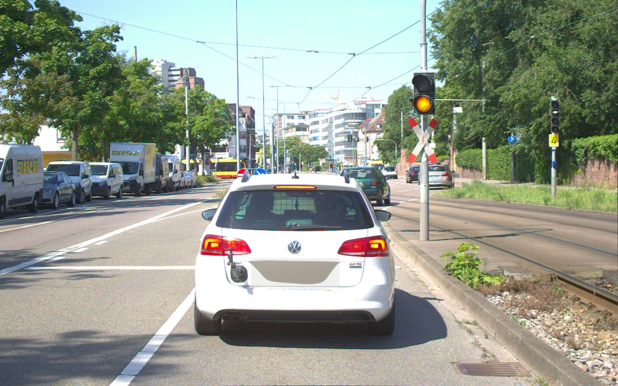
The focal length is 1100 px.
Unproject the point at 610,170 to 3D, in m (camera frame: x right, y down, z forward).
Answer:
(14.84, -0.93, 53.84)

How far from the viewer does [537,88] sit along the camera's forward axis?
5836 cm

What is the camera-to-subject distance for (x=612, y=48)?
57636mm

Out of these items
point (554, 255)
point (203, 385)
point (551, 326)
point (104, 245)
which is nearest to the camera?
point (203, 385)

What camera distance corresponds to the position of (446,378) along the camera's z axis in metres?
8.11

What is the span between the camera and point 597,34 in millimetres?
55422

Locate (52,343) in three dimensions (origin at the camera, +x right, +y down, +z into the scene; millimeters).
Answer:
(-2185, 1316, 9476)

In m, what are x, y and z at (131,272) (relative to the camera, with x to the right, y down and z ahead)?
(-2.53, 1.19, 15.89)

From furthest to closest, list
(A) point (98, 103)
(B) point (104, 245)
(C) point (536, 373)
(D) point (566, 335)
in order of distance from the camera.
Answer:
(A) point (98, 103) → (B) point (104, 245) → (D) point (566, 335) → (C) point (536, 373)

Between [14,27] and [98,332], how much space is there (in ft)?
97.6

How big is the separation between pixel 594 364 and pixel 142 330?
4188 mm

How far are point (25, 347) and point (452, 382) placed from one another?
3.65 metres

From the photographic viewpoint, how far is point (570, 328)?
10651mm

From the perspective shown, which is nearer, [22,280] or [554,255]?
[22,280]

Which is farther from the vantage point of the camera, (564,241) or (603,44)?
(603,44)

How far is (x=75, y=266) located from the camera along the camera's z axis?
1668 cm

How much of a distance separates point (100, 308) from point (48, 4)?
32.1 m

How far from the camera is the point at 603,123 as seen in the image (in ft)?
185

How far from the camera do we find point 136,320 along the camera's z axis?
35.6ft

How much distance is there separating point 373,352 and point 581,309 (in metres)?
3.76

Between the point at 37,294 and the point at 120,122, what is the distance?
59225mm

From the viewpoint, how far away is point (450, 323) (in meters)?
11.0

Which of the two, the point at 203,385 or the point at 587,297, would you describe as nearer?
the point at 203,385
